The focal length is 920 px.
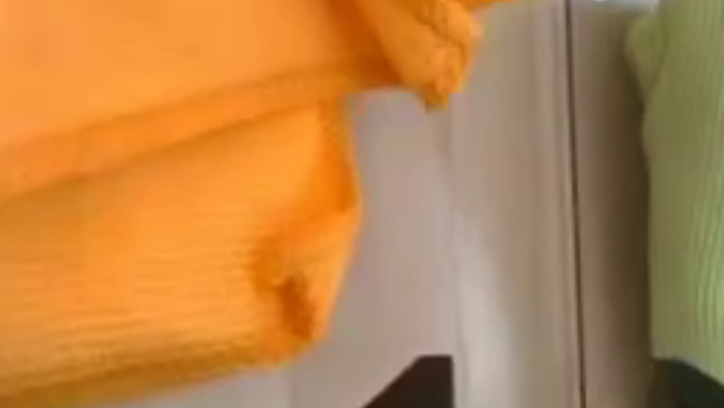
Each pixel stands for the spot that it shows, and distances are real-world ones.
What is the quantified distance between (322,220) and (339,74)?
0.084ft

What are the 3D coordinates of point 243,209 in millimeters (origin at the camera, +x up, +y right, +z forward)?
(-1, -18, 148)

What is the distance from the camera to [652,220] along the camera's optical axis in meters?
0.236

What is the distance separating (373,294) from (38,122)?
2.78 inches

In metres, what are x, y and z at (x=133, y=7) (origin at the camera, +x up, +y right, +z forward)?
(0.028, -0.032, 0.135)

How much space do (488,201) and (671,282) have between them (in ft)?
0.214

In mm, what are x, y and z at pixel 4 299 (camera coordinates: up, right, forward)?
(-12, -45, 120)

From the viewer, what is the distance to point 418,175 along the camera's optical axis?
182 millimetres

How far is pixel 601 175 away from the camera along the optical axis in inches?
9.38

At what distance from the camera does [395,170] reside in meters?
0.177

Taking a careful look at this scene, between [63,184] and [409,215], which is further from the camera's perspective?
[409,215]

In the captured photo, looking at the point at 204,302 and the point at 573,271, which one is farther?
the point at 573,271

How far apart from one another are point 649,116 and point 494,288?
7.0 cm

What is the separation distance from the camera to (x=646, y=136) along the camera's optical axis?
23.7cm

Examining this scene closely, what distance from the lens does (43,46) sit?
12.5 centimetres

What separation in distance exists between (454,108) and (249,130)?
2.21 inches

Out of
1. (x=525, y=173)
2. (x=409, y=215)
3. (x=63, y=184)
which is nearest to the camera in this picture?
(x=63, y=184)

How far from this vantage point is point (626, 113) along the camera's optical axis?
9.76 inches

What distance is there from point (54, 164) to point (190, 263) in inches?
0.99

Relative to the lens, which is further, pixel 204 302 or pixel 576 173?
pixel 576 173

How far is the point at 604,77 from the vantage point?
0.784 feet

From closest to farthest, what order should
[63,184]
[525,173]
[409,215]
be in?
[63,184] < [409,215] < [525,173]

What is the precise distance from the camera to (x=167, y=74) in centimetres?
13.8
